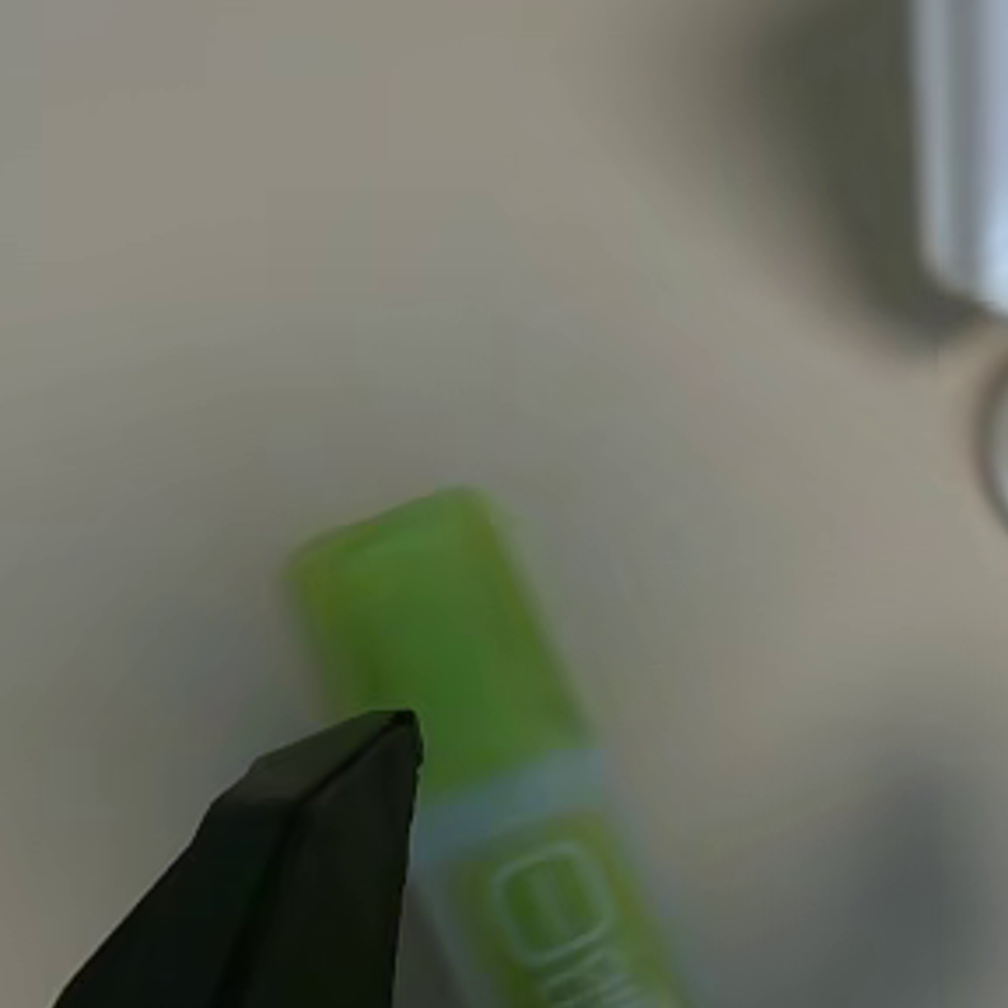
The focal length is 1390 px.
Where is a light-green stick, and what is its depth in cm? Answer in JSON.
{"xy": [537, 904], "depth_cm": 15.6}
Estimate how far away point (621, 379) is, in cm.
17.9
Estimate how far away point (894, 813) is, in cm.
17.3
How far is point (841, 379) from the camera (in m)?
0.184
